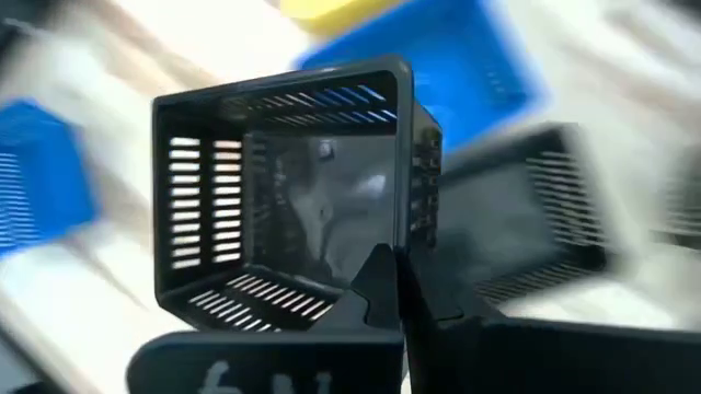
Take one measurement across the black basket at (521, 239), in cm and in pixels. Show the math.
Actual size: about 13.5 cm
Opposite edges: (488, 140), (535, 291)
Size in the image = sqrt((535 - 488)^2 + (291 - 140)^2) = 158 px
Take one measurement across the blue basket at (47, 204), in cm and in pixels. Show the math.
Actual size: about 15.4 cm
Opposite edges: (48, 114), (48, 240)
Size in the image = 240 - 114 = 126 px
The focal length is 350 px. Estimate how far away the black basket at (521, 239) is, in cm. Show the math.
Distance = focal length * actual size / size in the image = 350 * 13.5 / 158 = 29.9 cm
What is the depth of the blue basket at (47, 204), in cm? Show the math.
Distance = focal length * actual size / size in the image = 350 * 15.4 / 126 = 42.8 cm
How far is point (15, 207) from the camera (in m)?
0.425
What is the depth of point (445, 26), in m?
0.321
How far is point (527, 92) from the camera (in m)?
0.269
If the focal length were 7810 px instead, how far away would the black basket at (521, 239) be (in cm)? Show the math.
Distance = focal length * actual size / size in the image = 7810 * 13.5 / 158 = 667.3 cm
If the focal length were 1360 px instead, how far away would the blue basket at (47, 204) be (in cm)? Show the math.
Distance = focal length * actual size / size in the image = 1360 * 15.4 / 126 = 166.2 cm
